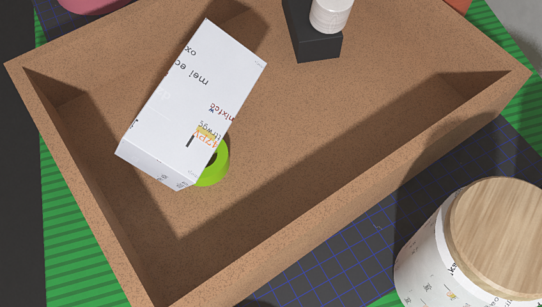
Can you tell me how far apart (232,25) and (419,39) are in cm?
22.1

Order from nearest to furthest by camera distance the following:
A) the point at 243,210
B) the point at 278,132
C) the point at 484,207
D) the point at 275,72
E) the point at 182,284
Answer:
the point at 484,207, the point at 182,284, the point at 243,210, the point at 278,132, the point at 275,72

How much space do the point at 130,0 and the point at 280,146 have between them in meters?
0.29

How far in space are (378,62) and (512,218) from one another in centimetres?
27.7

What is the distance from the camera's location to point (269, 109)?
1.561ft

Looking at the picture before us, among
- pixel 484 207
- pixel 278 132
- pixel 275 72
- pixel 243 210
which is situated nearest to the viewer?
pixel 484 207

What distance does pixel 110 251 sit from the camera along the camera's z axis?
330 mm

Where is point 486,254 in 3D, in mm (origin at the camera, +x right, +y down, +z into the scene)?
(129, 60, 260)

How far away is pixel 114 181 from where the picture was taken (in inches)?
17.18

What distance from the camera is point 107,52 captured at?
46.5cm

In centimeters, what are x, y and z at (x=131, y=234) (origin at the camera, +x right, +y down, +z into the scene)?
(-13.1, 7.6, 41.1)

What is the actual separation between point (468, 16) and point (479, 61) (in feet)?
0.45

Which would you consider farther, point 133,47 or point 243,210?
point 133,47

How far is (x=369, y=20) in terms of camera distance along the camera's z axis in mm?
537

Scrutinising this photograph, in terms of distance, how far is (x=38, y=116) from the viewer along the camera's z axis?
38.8 cm

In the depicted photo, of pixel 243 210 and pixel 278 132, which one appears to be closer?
pixel 243 210

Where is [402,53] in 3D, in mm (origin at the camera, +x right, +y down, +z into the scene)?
(155, -117, 512)

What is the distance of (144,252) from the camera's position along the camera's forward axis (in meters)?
0.40

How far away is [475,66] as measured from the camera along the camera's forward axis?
44.4 cm

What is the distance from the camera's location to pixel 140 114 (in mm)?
337

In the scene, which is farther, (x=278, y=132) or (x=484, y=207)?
(x=278, y=132)

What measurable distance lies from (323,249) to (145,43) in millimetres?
295

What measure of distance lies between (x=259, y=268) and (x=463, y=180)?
0.771 ft
